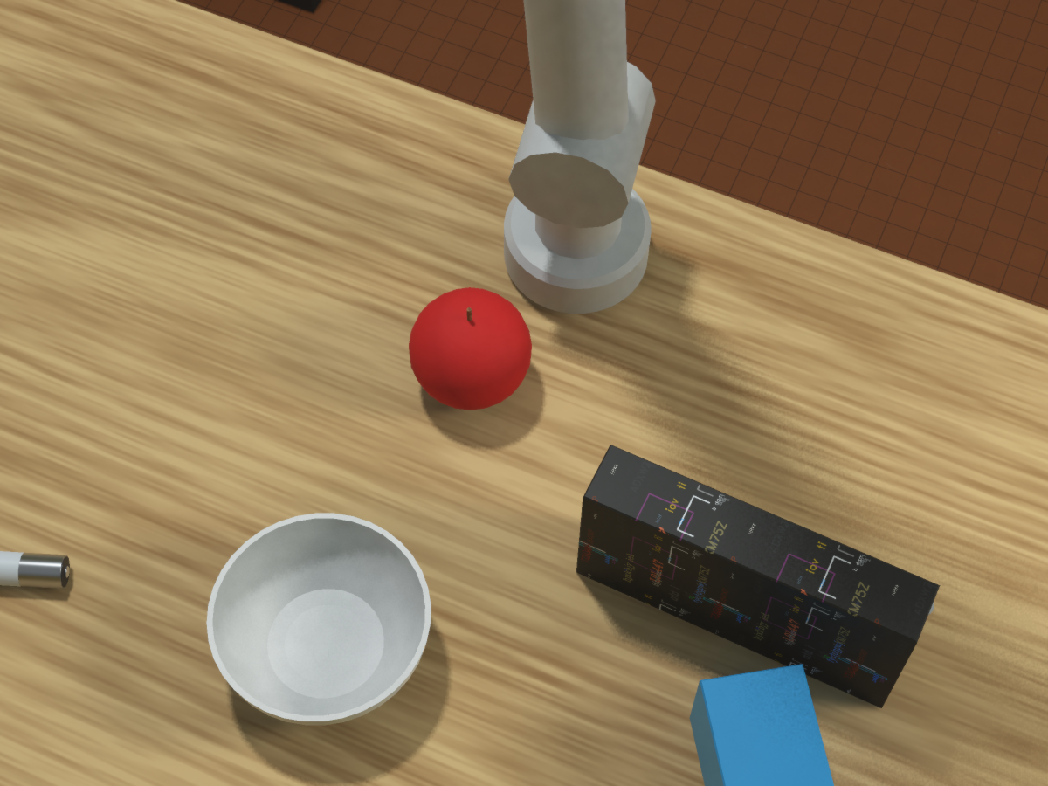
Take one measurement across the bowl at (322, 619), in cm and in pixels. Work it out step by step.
Real size ≈ 11.4 cm
Edges: (207, 619), (430, 619)
Apparent size = 430 − 207 = 223 px
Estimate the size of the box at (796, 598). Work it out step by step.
Real size ≈ 17.7 cm
Edges: (582, 506), (913, 648)
Apparent size = √((913 − 582)² + (648 − 506)²) = 360 px
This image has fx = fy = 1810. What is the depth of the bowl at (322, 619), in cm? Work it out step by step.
Depth = focal length × real size / apparent size = 1810 × 11.4 / 223 = 92.5 cm
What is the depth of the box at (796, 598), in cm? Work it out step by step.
Depth = focal length × real size / apparent size = 1810 × 17.7 / 360 = 89.0 cm
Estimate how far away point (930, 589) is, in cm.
88.6
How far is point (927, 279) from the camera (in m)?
1.087
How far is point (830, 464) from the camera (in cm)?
102.6
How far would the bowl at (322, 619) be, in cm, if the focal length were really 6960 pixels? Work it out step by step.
Depth = focal length × real size / apparent size = 6960 × 11.4 / 223 = 355.8 cm
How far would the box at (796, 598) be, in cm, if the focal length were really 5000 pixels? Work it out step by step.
Depth = focal length × real size / apparent size = 5000 × 17.7 / 360 = 245.8 cm
